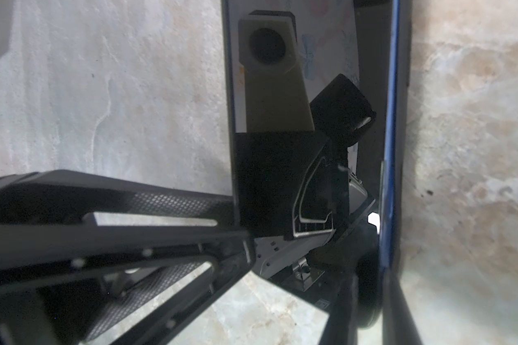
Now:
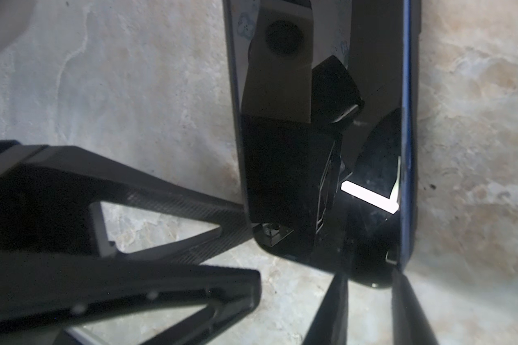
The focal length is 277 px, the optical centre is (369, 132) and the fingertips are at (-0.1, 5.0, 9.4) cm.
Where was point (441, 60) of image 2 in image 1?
[415, 61]
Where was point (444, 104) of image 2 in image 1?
[425, 104]
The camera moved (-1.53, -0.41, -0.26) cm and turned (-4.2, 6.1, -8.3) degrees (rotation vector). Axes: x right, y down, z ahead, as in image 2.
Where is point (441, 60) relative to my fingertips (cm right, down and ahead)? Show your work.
Same point in image 1: (415, 61)
Lens distortion: small
Corrected for the turn = (415, 61) rotated by (4.2, -6.1, 8.3) degrees = (397, 45)
Parallax in x = 397 - 441 = -44 px
Pixels from centre = 397 - 369 = 28 px
Depth = (focal length · move right - pixels from centre · move ahead) / parallax = (277 · (-1.53) - 28 · (-0.26)) / (-44) = (-423.81 - (-7.28)) / (-44) = -416.53 / (-44) = 9.5 cm
Right of the camera ≈ 2.5 cm
Down from the camera ≈ -2.3 cm
From the fingertips = (right, down, depth) - fingertips = (2.5, -2.3, 9.5) - (-0.1, 5.0, 9.4) = (2.6, -7.3, 0.1) cm
Would the fingertips close on that exact spot? no
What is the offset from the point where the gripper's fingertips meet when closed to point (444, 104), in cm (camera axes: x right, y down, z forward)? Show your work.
Same point in image 1: (425, 104)
Lens distortion: small
Corrected for the turn = (425, 104) rotated by (4.2, -6.1, 8.3) degrees = (400, 90)
Parallax in x = 400 - 444 = -44 px
Pixels from centre = 400 - 369 = 31 px
Depth = (focal length · move right - pixels from centre · move ahead) / parallax = (277 · (-1.53) - 31 · (-0.26)) / (-44) = (-423.81 - (-8.06)) / (-44) = -415.75 / (-44) = 9.4 cm
Right of the camera = (x - centre x) · depth / focal length = (444 - 369) · 9.4 / 277 = 2.5 cm
Down from the camera = (y - centre y) · depth / focal length = (104 - 132) · 9.4 / 277 = -1.0 cm
From the fingertips = (right, down, depth) - fingertips = (2.5, -1.0, 9.4) - (-0.1, 5.0, 9.4) = (2.6, -6.0, 0.0) cm
Would the fingertips close on that exact spot? no
